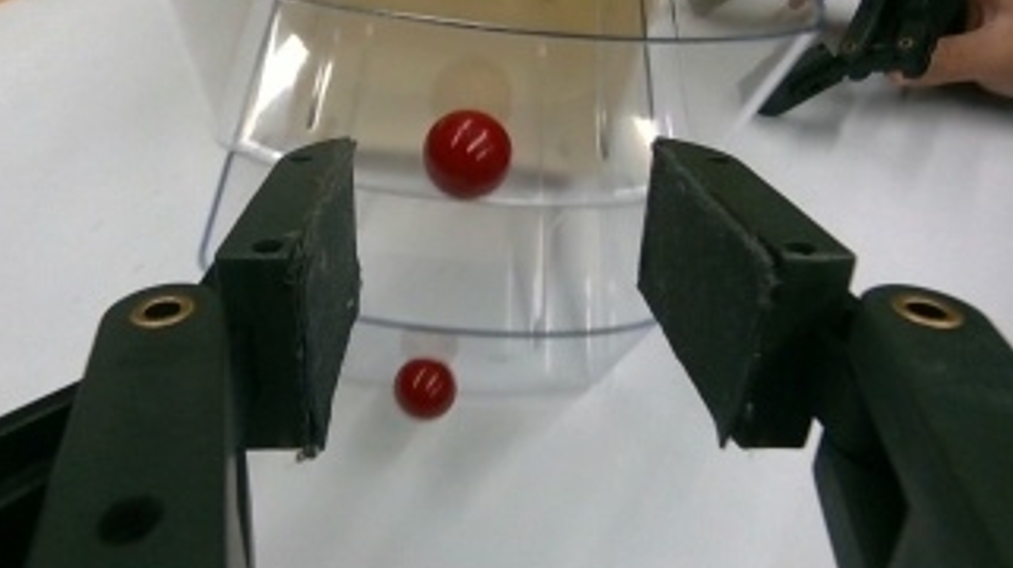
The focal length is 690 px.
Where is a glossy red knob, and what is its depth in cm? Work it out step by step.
Location: (424, 380)
Endpoints: (396, 389), (456, 389)
Size in the image = 456 - 396 = 60 px
Actual size ≈ 1.6 cm
Distance = focal length * actual size / size in the image = 690 * 1.6 / 60 = 18.4 cm
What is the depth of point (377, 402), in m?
0.21
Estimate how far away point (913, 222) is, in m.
0.30
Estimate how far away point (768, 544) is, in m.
0.20
